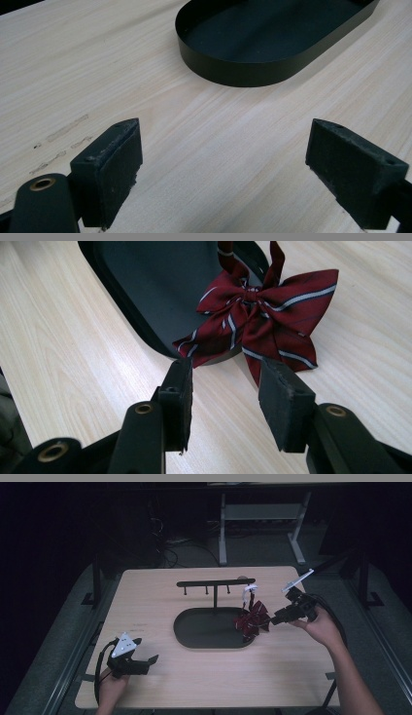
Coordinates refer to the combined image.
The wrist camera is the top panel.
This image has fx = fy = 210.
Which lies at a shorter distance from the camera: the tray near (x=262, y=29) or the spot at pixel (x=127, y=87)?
the spot at pixel (x=127, y=87)
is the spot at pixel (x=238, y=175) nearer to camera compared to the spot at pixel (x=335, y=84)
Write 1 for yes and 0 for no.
1
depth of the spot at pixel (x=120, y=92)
21.6 centimetres
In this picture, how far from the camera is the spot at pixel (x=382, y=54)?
22.7 centimetres
